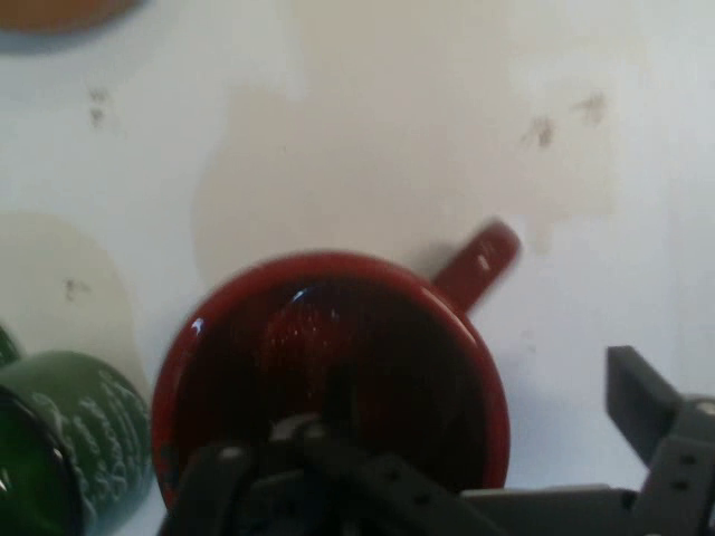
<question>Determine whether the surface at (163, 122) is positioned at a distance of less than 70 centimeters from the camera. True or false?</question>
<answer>True</answer>
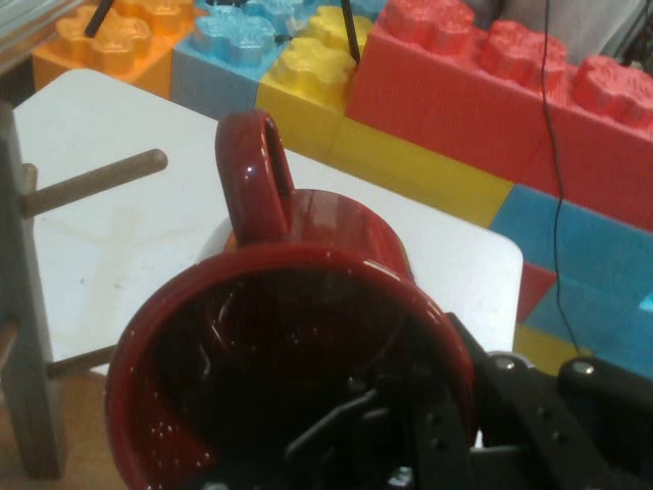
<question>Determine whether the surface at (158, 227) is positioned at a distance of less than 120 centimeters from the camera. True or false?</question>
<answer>True</answer>
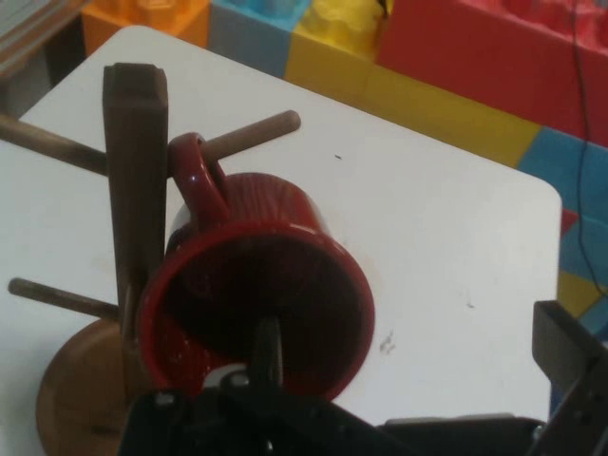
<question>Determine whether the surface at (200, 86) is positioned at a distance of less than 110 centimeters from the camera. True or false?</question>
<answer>True</answer>
